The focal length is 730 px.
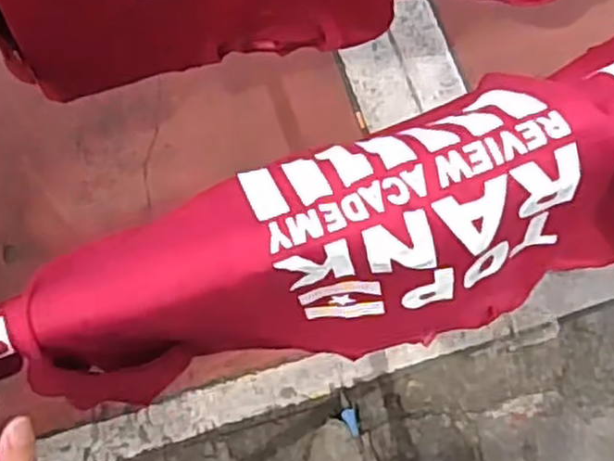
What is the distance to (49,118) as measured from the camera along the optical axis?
124.4 centimetres

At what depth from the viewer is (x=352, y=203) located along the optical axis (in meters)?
0.531

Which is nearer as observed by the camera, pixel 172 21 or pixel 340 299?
pixel 340 299

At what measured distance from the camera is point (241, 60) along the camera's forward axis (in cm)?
127.3

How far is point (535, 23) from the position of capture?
1355mm

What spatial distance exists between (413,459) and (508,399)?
0.179 metres

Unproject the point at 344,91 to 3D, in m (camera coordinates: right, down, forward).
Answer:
(0.068, -0.252, 1.292)

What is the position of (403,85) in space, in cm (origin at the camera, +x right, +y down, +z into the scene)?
(17.4, -26.3, 129.9)

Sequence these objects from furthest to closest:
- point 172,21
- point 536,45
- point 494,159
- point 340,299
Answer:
point 536,45 → point 172,21 → point 340,299 → point 494,159

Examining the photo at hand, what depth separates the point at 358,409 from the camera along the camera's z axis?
119.8 cm

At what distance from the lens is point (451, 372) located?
121.1cm

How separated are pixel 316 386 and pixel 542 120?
30.10 inches

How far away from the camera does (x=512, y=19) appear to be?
135.2 cm

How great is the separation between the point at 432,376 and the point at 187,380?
388 mm

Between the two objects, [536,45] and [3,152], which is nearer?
[3,152]

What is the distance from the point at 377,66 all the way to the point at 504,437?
649 millimetres

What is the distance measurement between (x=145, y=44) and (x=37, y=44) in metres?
0.123

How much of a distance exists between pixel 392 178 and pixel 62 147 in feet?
2.830

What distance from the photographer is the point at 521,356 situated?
4.022 ft

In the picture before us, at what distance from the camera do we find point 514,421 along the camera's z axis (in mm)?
1205

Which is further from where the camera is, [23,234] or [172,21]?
[23,234]

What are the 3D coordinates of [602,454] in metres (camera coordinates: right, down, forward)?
(0.459, 0.341, 1.204)

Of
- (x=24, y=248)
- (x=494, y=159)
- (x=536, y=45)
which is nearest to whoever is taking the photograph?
(x=494, y=159)
